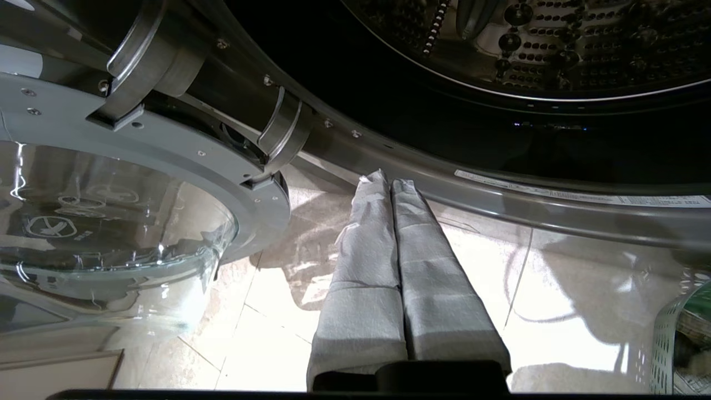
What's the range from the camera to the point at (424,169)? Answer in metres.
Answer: 0.445 metres
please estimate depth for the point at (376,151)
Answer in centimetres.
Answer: 45.2 centimetres
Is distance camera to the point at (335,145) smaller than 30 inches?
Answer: yes
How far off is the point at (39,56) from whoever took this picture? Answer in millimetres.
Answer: 230 millimetres
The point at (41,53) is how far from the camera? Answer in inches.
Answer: 9.1 inches
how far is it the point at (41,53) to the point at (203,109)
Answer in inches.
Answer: 4.5 inches
